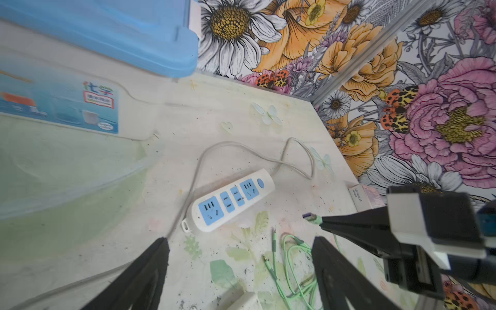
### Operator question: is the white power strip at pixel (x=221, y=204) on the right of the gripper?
No

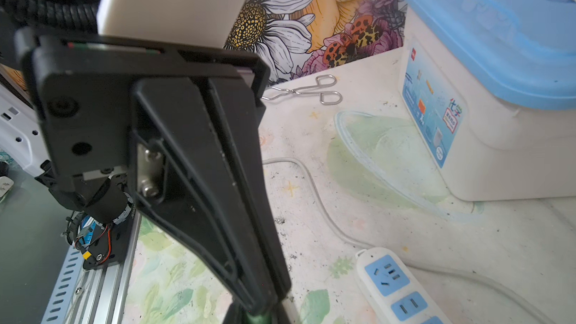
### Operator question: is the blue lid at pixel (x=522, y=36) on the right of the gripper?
Yes

